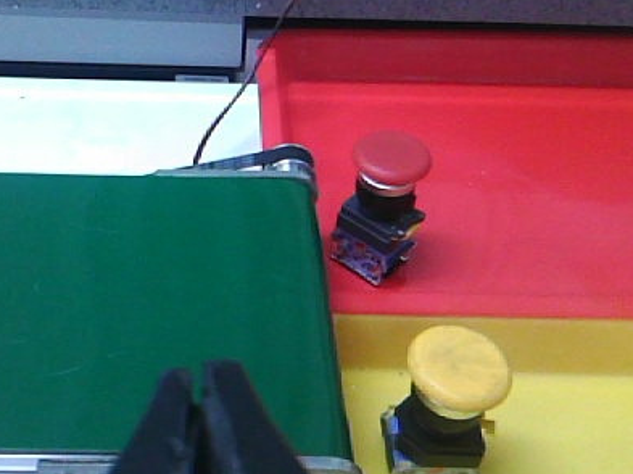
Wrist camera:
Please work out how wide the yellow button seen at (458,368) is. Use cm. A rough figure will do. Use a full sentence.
The real width of the yellow button seen at (458,368) is roughly 4cm.
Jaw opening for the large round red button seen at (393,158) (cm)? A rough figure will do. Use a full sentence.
A grasp on the large round red button seen at (393,158) requires a jaw opening of about 4cm.
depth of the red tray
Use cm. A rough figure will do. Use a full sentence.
From where the picture was taken, the red tray is about 48cm away.
